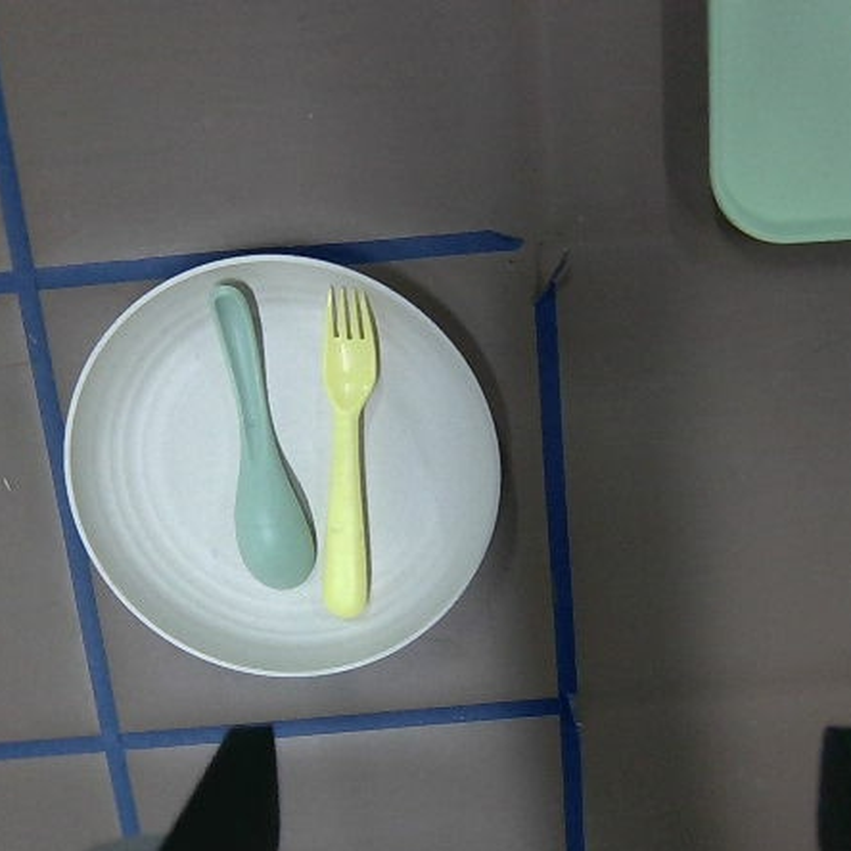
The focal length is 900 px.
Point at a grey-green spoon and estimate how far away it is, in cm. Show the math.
Pixel: (269, 516)
Edges: (213, 290), (287, 587)
Apparent size = sqrt((287 - 213)^2 + (587 - 290)^2) = 306 px
Physical size ≈ 15.1 cm
Depth = focal length * physical size / apparent size = 900 * 15.1 / 306 = 44.4 cm
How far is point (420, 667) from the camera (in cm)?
46.8
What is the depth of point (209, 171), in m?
0.40
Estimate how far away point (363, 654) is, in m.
0.45
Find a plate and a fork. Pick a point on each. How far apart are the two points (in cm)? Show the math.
Plate: pixel (150, 455), depth ≈ 43.4 cm
Fork: pixel (349, 345), depth ≈ 41.3 cm
Gap across the image ≈ 11.1 cm
Depth gap = 43.4 - 41.3 = 2.1 cm
Distance = sqrt(gap across the image^2 + depth gap^2) = sqrt(11.1^2 + 2.1^2) = 11.3 cm
